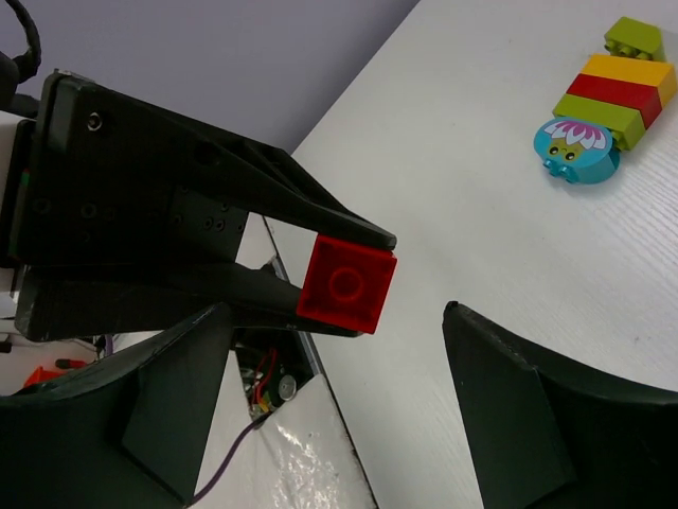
**Question:** What advance is still needed to bring the fingertips level with the yellow brick at (650, 73)? Report lengths in centimeters. Reply in plain English.
**Answer:** The axial distance from the jaws to the yellow brick at (650, 73) is 22.8 centimeters.

**Question:** Tell me the sideways distance I'd have to cover to line up with the yellow brick at (650, 73). Report lengths in centimeters. Reply in plain English.
**Answer:** The left/right gap between the gripper fingers and the yellow brick at (650, 73) measures 23.8 centimeters to the right.

